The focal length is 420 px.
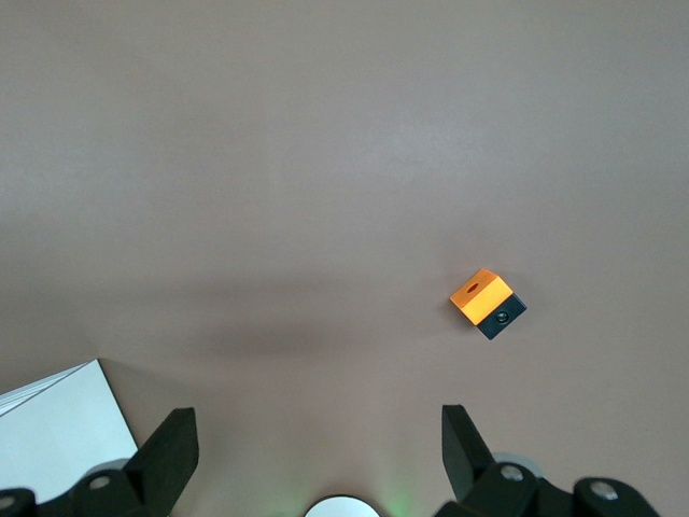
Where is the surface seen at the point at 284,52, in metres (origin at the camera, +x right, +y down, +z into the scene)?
(-0.092, -0.308, 0.614)

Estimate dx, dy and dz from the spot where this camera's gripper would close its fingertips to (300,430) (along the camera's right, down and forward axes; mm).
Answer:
(-67, 227, 537)

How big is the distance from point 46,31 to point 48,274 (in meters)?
0.367

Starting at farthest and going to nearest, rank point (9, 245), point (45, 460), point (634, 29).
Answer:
point (9, 245)
point (634, 29)
point (45, 460)

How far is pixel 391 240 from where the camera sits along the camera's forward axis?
0.652 metres

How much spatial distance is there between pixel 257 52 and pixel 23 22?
348 mm

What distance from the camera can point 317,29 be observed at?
0.609 meters

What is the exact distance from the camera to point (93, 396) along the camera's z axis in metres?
0.641

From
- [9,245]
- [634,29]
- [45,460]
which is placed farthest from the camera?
[9,245]

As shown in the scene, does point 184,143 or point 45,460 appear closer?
point 45,460

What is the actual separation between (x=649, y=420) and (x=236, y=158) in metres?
0.799

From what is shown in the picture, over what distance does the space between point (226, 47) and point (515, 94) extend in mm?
435

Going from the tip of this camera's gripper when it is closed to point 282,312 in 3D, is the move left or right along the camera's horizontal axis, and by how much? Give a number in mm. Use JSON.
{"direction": "left", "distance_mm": 93}

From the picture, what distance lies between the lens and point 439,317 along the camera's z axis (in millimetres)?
669

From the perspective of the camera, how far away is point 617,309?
2.176 ft

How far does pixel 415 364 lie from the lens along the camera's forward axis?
681mm

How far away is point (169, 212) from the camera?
651 millimetres

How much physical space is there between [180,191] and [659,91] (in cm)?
73.9

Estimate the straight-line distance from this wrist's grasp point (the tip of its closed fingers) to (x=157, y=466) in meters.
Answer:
0.063

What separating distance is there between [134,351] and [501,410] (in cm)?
61.7

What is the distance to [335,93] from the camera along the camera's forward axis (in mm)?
622

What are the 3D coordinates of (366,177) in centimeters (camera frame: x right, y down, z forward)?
(3.0, -12.7, 63.9)

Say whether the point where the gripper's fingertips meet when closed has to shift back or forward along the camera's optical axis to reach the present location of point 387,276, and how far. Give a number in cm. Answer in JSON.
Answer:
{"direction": "forward", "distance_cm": 49.7}

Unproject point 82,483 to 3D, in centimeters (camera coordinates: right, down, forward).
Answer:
(-6.5, 5.5, 10.2)

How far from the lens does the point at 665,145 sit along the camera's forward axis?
0.626 meters

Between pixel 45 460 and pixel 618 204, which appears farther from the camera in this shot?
pixel 618 204
